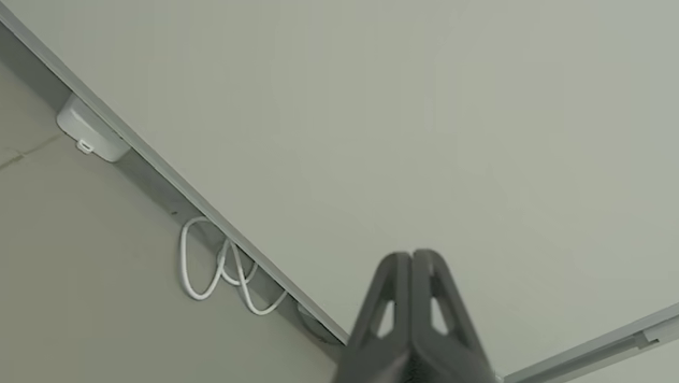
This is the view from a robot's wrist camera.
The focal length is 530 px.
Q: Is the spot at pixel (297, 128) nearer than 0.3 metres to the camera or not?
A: No
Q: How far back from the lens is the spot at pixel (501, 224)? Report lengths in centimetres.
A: 73.1 centimetres
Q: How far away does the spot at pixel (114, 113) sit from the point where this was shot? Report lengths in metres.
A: 0.747 metres
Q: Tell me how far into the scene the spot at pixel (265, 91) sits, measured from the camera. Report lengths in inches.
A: 27.4 inches
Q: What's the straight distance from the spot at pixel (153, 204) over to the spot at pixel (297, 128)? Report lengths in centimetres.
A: 26.5 centimetres
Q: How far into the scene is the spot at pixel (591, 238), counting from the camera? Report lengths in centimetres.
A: 71.9 centimetres
